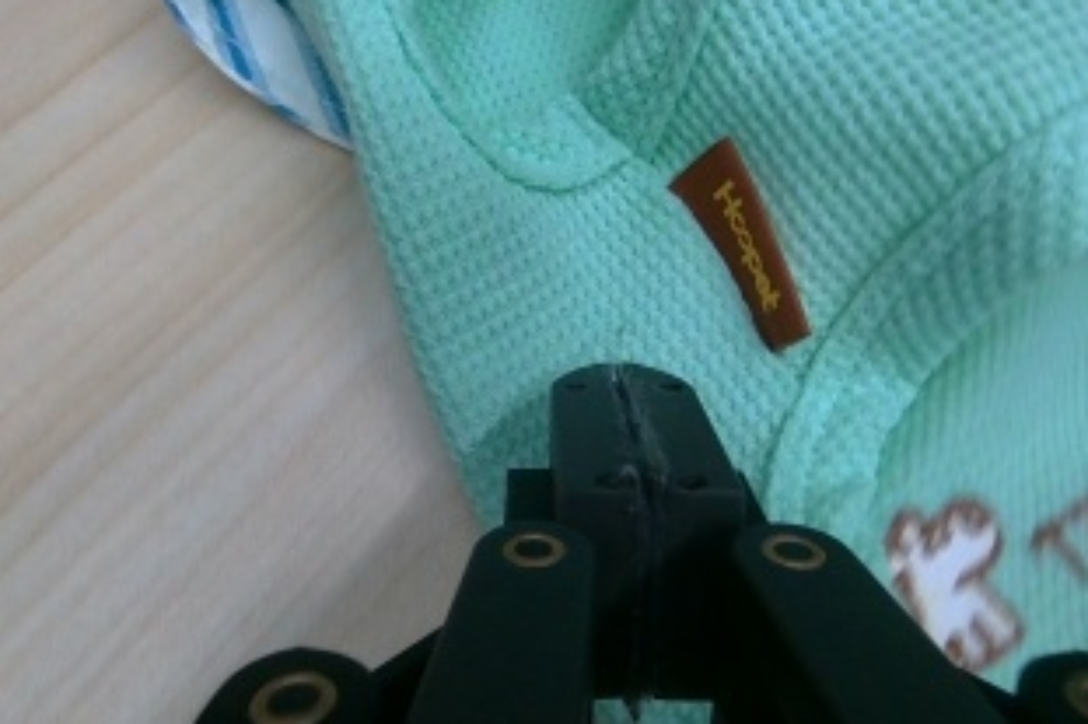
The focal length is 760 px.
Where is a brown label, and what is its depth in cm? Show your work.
Position in the image: (746, 239)
Opposite edges: (700, 158), (792, 343)
Size in pixels = sqrt((792 - 700)**2 + (343 - 158)**2) = 207 px
True size ~ 3.0 cm
Distance = focal length * true size / size in pixels = 760 * 3.0 / 207 = 11.0 cm
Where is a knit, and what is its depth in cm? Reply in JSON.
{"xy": [942, 173], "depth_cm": 11.0}
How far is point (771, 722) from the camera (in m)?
0.065
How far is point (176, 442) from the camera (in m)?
0.115
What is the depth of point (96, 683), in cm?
10.4
